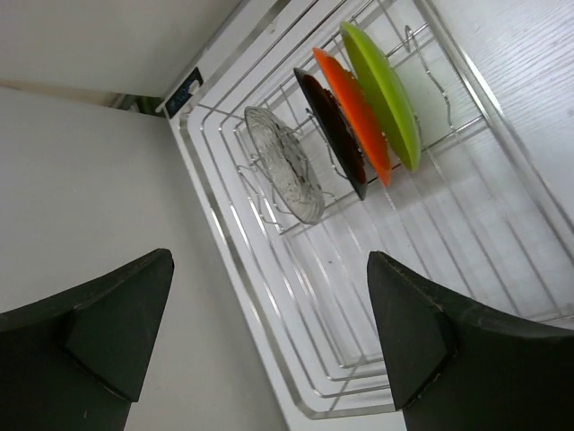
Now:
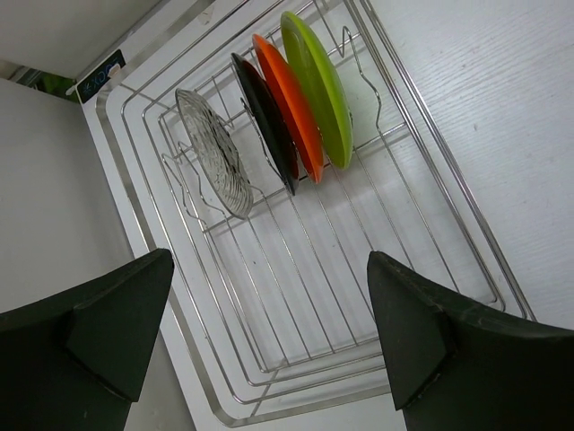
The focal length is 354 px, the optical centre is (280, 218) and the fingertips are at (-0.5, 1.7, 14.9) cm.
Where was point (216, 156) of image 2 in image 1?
[284, 169]
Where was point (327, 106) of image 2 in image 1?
[387, 111]
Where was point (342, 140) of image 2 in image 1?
[405, 144]
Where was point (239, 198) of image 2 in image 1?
[308, 207]
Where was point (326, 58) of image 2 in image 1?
[384, 62]
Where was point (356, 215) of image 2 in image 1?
[429, 215]
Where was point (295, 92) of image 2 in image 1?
[353, 101]
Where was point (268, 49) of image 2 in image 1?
[325, 61]
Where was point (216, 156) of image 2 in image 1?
[284, 169]
